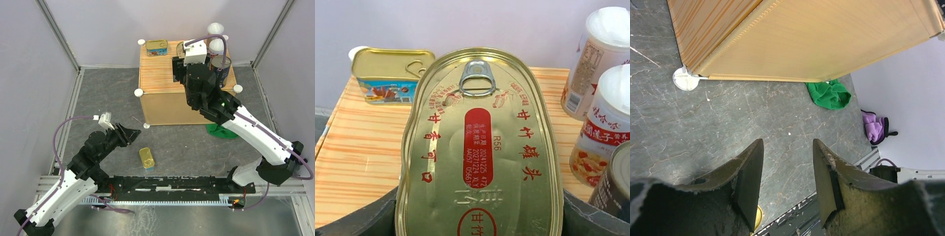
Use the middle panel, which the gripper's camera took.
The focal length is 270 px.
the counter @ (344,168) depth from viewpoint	0.30 m
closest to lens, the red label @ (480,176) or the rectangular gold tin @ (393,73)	The red label
